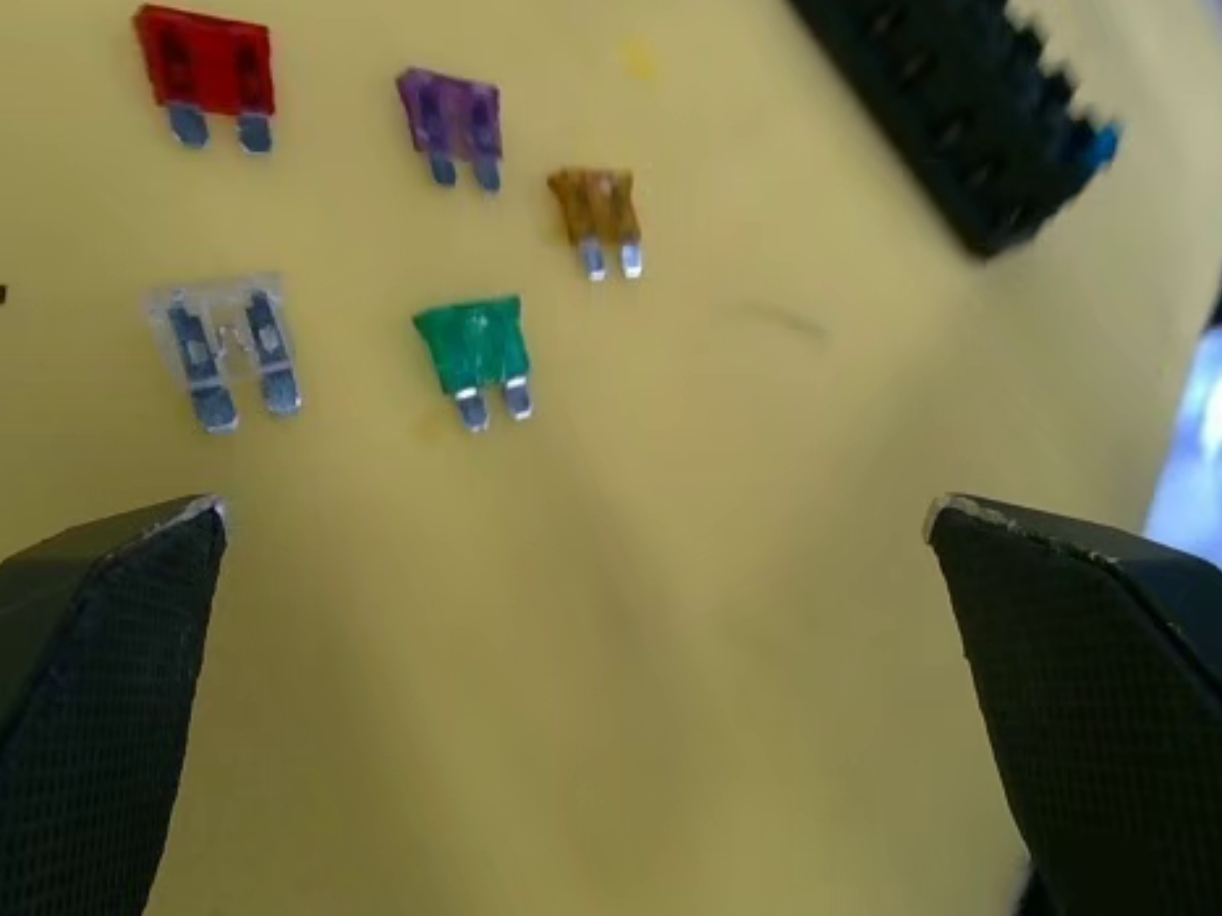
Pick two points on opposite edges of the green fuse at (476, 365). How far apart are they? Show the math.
True size ≈ 1.9 cm
Opposite edges: (466, 301), (486, 425)
Size in pixels = √((486 - 466)² + (425 - 301)²) = 126 px
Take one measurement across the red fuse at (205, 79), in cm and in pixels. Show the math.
True size ≈ 1.8 cm
Opposite edges: (150, 74), (272, 85)
Size in pixels = √((272 - 150)² + (85 - 74)²) = 122 px
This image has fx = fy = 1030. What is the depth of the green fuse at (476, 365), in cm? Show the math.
Distance from the camera = focal length · true size / size in pixels = 1030 · 1.9 / 126 = 15.5 cm
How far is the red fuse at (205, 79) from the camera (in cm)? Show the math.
Distance from the camera = focal length · true size / size in pixels = 1030 · 1.8 / 122 = 15.2 cm
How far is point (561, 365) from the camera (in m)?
0.172
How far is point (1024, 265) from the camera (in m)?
0.295
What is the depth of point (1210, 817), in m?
0.063
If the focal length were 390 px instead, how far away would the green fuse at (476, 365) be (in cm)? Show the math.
Distance from the camera = focal length · true size / size in pixels = 390 · 1.9 / 126 = 5.9 cm
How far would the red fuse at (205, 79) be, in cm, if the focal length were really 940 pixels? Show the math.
Distance from the camera = focal length · true size / size in pixels = 940 · 1.8 / 122 = 13.9 cm
